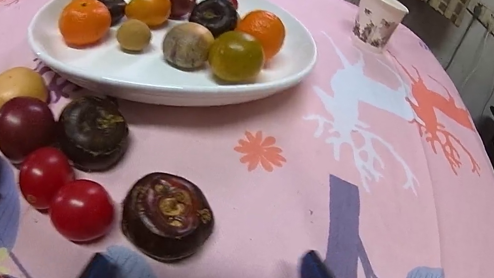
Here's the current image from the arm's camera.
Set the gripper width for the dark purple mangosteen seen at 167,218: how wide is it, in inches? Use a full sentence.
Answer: From the image, the width of the dark purple mangosteen seen at 167,218 is estimated at 1.6 in.
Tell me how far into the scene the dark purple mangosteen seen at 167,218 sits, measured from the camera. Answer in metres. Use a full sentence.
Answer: The range from the camera to the dark purple mangosteen seen at 167,218 is 0.119 m.
